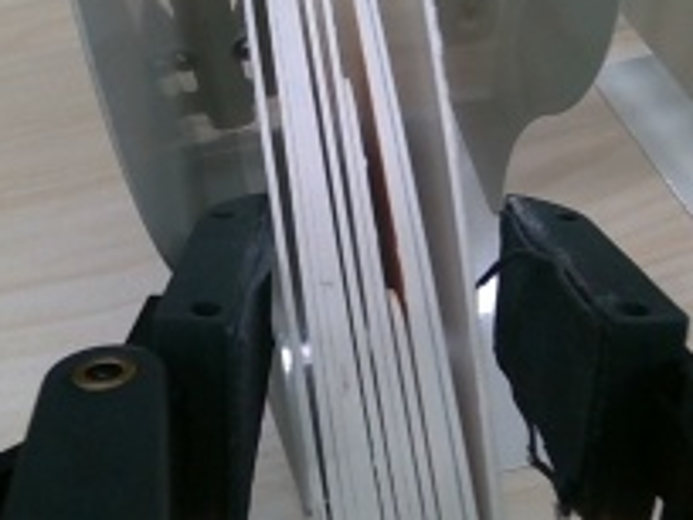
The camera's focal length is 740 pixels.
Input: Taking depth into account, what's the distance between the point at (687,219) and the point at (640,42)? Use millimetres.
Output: roughly 84 mm
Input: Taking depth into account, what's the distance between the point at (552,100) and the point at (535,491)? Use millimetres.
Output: roughly 102 mm
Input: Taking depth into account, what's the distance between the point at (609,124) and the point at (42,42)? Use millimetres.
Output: roughly 229 mm
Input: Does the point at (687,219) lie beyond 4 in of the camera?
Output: yes
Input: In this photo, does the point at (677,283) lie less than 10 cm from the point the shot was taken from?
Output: no
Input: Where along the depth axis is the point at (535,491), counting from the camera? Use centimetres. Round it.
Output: roughly 20 cm
